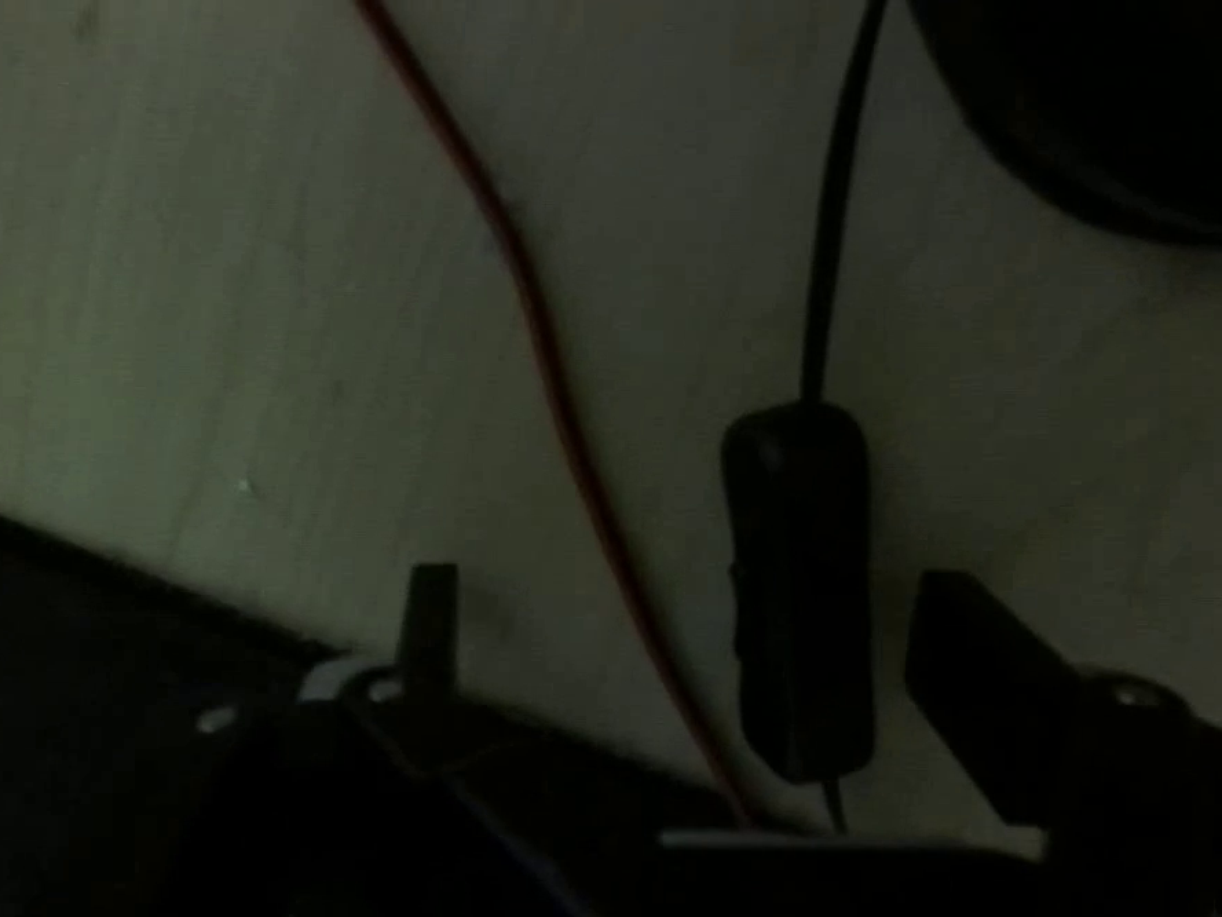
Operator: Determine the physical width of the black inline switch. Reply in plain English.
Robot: The real-world width of the black inline switch is close to 2.0 cm.
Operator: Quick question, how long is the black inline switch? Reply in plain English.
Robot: A ruler laid along the black inline switch would read about 6.0 cm.
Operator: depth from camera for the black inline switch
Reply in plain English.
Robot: The depth of the black inline switch is 14.4 cm.
